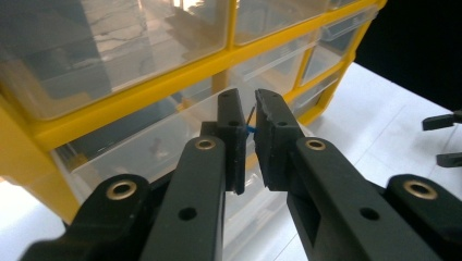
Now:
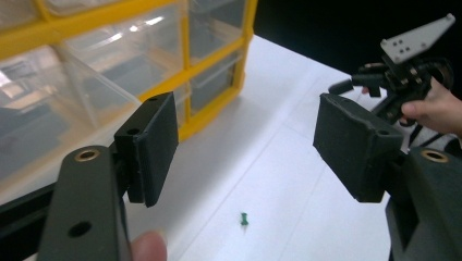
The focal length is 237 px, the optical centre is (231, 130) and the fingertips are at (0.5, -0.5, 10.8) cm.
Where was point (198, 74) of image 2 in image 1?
[301, 94]
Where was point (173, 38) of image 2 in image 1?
[295, 62]
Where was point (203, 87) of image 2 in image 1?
[302, 106]
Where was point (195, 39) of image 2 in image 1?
[309, 63]
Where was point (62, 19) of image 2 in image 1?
[240, 48]
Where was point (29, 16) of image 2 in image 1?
[221, 46]
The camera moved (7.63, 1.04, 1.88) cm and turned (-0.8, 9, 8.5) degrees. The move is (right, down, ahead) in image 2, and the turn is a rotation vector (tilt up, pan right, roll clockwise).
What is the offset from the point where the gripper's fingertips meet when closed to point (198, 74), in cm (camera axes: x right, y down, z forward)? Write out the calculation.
In image 1: (301, 94)
Lens distortion: small
With the camera's turn undone = (301, 94) rotated by (0.8, -9, -8.5) degrees = (256, 85)
Shift in x = 256 - 198 = 58 px
Pixels from centre = 256 - 231 = 25 px
Depth = (focal length * move right - pixels from centre * move ahead) / shift = (237 * 7.63 - 25 * 1.88) / 58 = (1808.31 - 47) / 58 = 1761.31 / 58 = 30.4 cm
Right of the camera = (x - centre x) * depth / focal length = (198 - 231) * 30.4 / 237 = -4.2 cm
Down from the camera = (y - centre y) * depth / focal length = (74 - 130) * 30.4 / 237 = -7.2 cm
From the fingertips = (right, down, depth) - fingertips = (-4.2, -7.2, 30.4) - (0.5, -0.5, 10.8) = (-4.7, -6.7, 19.6) cm
Between the fingers? no
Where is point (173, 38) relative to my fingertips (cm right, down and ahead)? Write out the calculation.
In image 1: (295, 62)
Lens distortion: small
With the camera's turn undone = (295, 62) rotated by (0.8, -9, -8.5) degrees = (246, 54)
Shift in x = 246 - 173 = 73 px
Pixels from centre = 246 - 231 = 15 px
Depth = (focal length * move right - pixels from centre * move ahead) / shift = (237 * 7.63 - 15 * 1.88) / 73 = (1808.31 - 28.2) / 73 = 1780.11 / 73 = 24.4 cm
Right of the camera = (x - centre x) * depth / focal length = (173 - 231) * 24.4 / 237 = -6.0 cm
Down from the camera = (y - centre y) * depth / focal length = (38 - 130) * 24.4 / 237 = -9.5 cm
From the fingertips = (right, down, depth) - fingertips = (-6.0, -9.5, 24.4) - (0.5, -0.5, 10.8) = (-6.5, -9.0, 13.6) cm
Between the fingers? no
